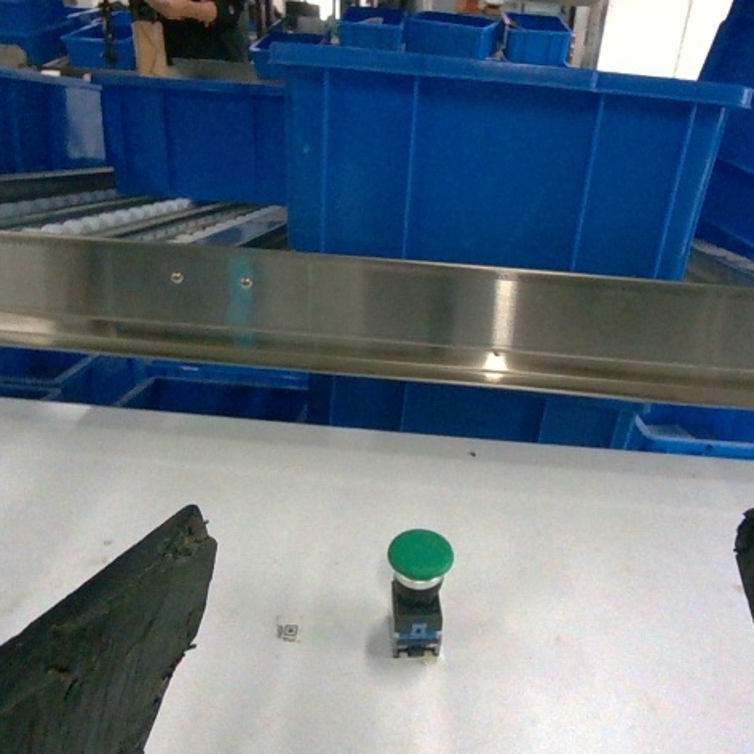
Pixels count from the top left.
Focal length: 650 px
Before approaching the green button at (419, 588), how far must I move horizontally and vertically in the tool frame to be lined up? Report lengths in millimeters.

10mm to the left, 217mm down

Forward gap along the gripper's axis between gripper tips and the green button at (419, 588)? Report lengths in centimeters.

18.1cm

